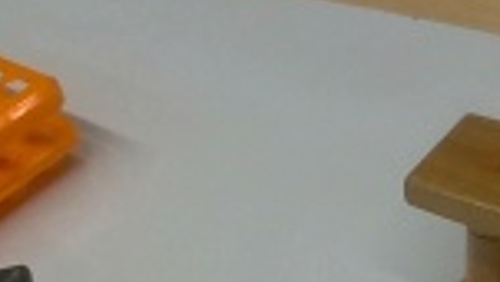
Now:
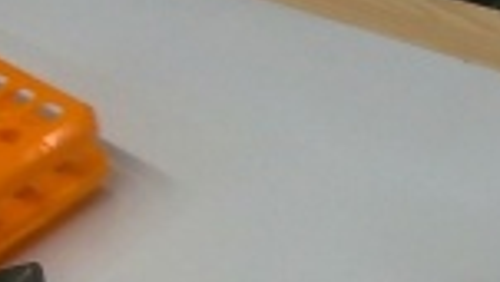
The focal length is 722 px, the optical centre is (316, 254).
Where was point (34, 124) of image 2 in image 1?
[2, 99]
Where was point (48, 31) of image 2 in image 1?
[25, 28]
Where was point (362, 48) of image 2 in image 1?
[317, 15]
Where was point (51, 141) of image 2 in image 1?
[17, 111]
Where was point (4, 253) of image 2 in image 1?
out of view
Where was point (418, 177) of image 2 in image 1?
[367, 122]
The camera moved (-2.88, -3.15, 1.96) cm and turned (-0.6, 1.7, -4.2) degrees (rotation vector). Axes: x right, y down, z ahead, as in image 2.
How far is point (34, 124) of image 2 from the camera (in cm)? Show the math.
Same point in image 1: (2, 99)
Lens distortion: small
Without the rotation = (2, 99) rotated by (0.6, -1.7, 4.2) degrees = (-12, 65)
Shift in y = 65 − 124 = -59 px
Pixels from centre = 65 − 254 = -189 px
Depth = (focal length × move down − pixels from centre × move ahead) ÷ shift = (722 × (-3.15) − (-189) × 1.96) ÷ (-59) = (-2274.3 − (-370.44)) ÷ (-59) = -1903.86 ÷ (-59) = 32.3 cm
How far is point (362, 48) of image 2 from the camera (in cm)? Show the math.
Same point in image 1: (317, 15)
Lens distortion: small
Without the rotation = (317, 15) rotated by (0.6, -1.7, 4.2) degrees = (313, 7)
Shift in x = 313 − 362 = -49 px
Pixels from centre = 313 − 316 = -3 px
Depth = (focal length × move right − pixels from centre × move ahead) ÷ shift = (722 × (-2.88) − (-3) × 1.96) ÷ (-49) = (-2079.36 − (-5.88)) ÷ (-49) = -2073.48 ÷ (-49) = 42.3 cm
